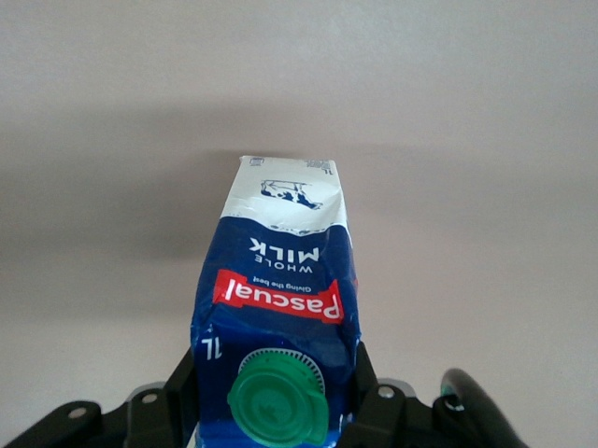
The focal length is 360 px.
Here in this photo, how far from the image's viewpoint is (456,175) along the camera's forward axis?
433 millimetres

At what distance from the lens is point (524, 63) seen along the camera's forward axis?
0.386 meters

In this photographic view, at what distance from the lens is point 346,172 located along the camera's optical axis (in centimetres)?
42.6

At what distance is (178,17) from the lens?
14.11 inches

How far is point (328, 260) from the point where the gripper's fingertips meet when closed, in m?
0.049

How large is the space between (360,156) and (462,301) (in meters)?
0.259

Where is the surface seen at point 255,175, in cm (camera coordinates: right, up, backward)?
(-3.2, 3.6, -25.6)

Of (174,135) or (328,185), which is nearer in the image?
(328,185)

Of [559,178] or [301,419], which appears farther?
[559,178]

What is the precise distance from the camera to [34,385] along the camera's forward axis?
21.05 inches

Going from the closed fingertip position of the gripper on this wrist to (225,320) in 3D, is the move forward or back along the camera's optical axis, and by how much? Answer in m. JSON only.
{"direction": "back", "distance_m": 0.035}

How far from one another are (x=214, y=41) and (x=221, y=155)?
118 mm

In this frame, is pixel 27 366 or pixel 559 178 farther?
pixel 27 366

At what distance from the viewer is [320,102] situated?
1.296 feet

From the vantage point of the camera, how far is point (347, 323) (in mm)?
135

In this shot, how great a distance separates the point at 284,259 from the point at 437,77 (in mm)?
322

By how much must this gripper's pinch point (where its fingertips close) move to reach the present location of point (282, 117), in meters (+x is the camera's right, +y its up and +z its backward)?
(-0.010, 0.180, -0.235)

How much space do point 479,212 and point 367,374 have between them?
38.9cm

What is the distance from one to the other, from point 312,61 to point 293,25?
1.51 inches

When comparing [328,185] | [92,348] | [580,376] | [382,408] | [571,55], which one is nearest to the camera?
[382,408]

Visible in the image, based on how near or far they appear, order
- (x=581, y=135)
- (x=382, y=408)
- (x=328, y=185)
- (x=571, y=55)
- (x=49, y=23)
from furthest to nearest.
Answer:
(x=581, y=135) > (x=571, y=55) > (x=49, y=23) > (x=328, y=185) > (x=382, y=408)

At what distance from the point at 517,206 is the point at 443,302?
160 mm

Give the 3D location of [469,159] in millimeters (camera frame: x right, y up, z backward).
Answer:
(199, 79, -425)

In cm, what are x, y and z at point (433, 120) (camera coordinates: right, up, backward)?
(14.9, 11.8, -40.7)

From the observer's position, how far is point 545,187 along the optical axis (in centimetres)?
44.2

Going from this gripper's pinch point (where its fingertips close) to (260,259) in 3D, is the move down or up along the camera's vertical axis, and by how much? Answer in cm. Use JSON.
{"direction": "up", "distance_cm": 4.4}

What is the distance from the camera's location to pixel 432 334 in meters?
0.525
